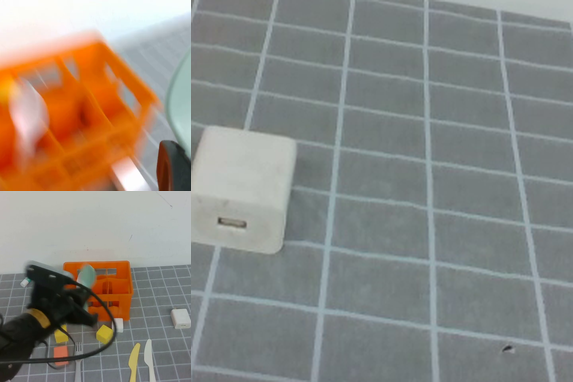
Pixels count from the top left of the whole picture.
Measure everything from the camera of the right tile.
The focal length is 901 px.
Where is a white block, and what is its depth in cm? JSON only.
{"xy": [238, 190], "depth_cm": 39.0}
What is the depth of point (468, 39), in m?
0.559
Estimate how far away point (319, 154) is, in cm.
46.0
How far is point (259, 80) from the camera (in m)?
0.501
